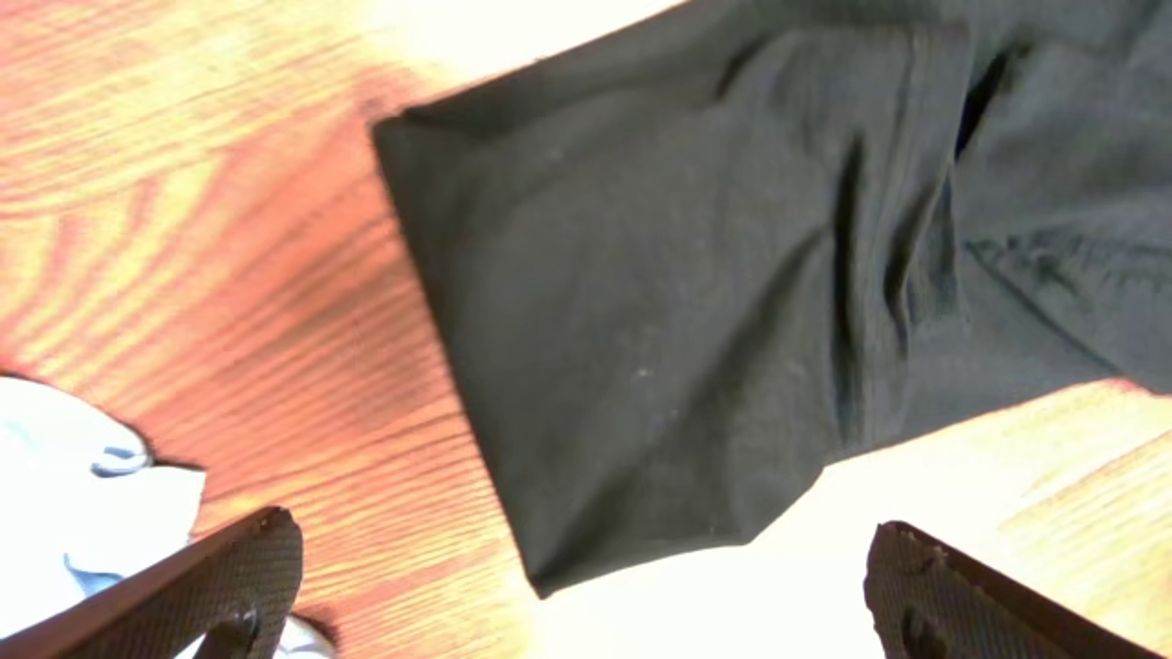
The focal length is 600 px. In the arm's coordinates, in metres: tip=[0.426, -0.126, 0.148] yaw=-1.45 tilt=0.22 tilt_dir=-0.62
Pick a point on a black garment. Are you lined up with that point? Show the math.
Black garment: pixel (788, 226)
Where the gripper would land: (530, 303)
Gap right in the image ~ 0.108 m
Gap up in the image ~ 0.031 m
Image right, in the arm's axes = (cos(yaw), sin(yaw)) = (cos(-1.45), sin(-1.45)) = (0.121, -0.993)
Image up, in the arm's axes = (-sin(yaw), cos(yaw)) = (0.993, 0.121)
Move = gap right * image right + gap up * image up = 0.108 * (0.121, -0.993) + 0.031 * (0.993, 0.121) = (0.044, -0.103) m
Goal = tip + move = (0.426, -0.126) + (0.044, -0.103) = (0.470, -0.229) m
Distance to move = sqrt(0.044**2 + (-0.103)**2) = 0.112 m
Lined up (within 0.02 m)? 0.112 >= 0.02, so no
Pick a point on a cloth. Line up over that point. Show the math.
Cloth: pixel (99, 509)
Where the gripper would land: (530, 303)
Gap right in the image ~ -0.166 m
Gap up in the image ~ -0.074 m
Image right, in the arm's axes = (cos(yaw), sin(yaw)) = (cos(-1.45), sin(-1.45)) = (0.121, -0.993)
Image up, in the arm's axes = (-sin(yaw), cos(yaw)) = (0.993, 0.121)
Move = gap right * image right + gap up * image up = -0.166 * (0.121, -0.993) + (-0.074) * (0.993, 0.121) = (-0.094, 0.156) m
Goal = tip + move = (0.426, -0.126) + (-0.094, 0.156) = (0.332, 0.030) m
Distance to move = sqrt((-0.094)**2 + 0.156**2) = 0.182 m
Lined up to begin with (within 0.02 m)? 0.182 >= 0.02, so no
